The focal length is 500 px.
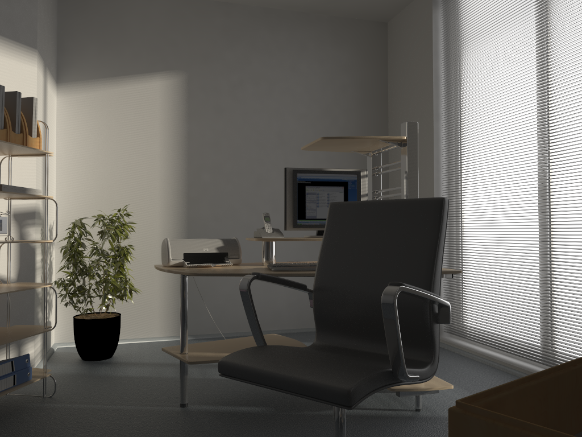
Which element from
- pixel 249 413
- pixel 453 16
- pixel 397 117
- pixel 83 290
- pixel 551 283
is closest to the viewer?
pixel 249 413

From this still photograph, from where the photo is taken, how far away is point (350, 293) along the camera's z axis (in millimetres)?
1827

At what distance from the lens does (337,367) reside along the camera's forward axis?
141 centimetres

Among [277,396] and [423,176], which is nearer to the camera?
[277,396]

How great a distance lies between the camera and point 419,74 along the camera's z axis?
14.5 feet

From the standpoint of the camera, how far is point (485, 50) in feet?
12.1

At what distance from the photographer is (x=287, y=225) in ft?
9.83

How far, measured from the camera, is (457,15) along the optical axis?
4017 millimetres

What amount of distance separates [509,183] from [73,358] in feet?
11.2

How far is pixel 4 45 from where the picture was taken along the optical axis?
10.1 feet

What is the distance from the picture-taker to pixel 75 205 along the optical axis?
4.14m

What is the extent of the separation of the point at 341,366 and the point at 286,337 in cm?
170

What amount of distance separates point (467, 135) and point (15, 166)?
3196 millimetres

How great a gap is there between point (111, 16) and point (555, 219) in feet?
12.4

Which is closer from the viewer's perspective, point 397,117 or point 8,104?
point 8,104

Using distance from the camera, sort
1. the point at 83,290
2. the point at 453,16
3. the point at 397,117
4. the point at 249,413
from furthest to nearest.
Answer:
the point at 397,117 → the point at 453,16 → the point at 83,290 → the point at 249,413

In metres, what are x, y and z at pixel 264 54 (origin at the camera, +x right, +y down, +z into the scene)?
(-0.24, -1.51, 4.63)

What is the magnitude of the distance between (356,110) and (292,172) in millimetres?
2116

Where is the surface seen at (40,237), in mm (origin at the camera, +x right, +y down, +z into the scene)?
(-1733, 132, 3481)

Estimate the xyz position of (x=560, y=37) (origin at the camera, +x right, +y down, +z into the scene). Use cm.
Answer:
(160, -108, 301)

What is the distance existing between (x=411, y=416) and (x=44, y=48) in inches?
134

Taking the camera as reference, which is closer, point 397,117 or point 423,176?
point 423,176

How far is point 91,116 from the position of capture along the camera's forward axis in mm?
4192
